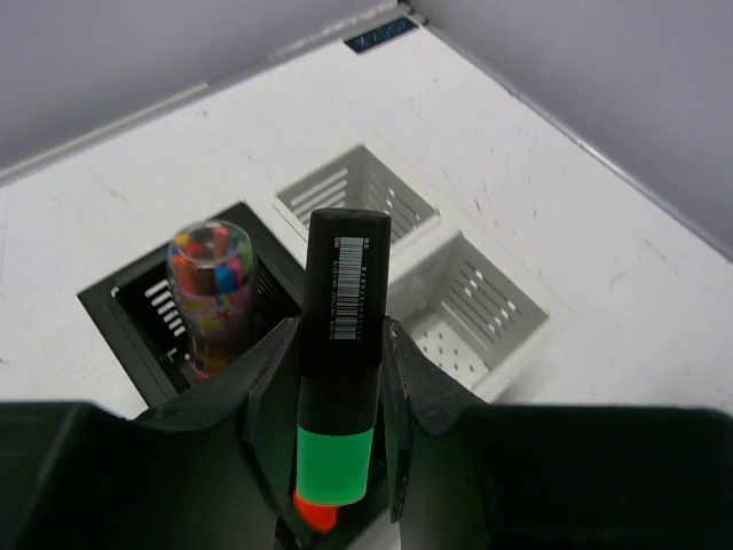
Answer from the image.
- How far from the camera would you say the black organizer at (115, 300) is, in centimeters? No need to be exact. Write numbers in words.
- twenty-four centimetres
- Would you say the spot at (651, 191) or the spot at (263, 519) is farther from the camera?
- the spot at (651, 191)
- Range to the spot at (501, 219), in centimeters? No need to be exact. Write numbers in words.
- forty-six centimetres
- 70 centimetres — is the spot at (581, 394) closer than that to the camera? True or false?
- true
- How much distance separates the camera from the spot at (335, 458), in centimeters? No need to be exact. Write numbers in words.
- fourteen centimetres
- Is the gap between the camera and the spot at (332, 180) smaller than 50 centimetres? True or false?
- true
